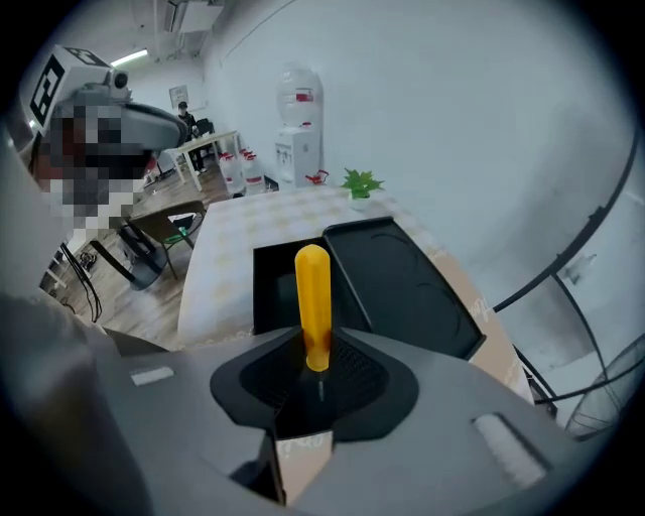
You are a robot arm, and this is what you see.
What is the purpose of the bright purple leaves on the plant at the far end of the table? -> The leaves of the plant are green, not purple, and it appears to be there simply as decoration.
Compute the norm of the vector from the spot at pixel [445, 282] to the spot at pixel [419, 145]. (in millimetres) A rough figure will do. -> around 851mm
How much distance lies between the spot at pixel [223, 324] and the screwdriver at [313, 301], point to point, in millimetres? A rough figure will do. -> around 190mm
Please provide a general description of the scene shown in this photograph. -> The photograph shows an indoor room with white walls, viewed from a camera mounted above a gripper that holds an object with a yellow handle. Ahead is a table with a checked covering, on which there are black trays and a green plant. A water dispenser stands against the wall, and a person and another table are visible in the background.
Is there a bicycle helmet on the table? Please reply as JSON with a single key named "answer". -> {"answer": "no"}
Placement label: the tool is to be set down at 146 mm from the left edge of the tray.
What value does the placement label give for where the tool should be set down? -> The placement label gives a value of 146 mm from the left edge of the tray.
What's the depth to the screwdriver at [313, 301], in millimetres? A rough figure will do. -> around 97mm
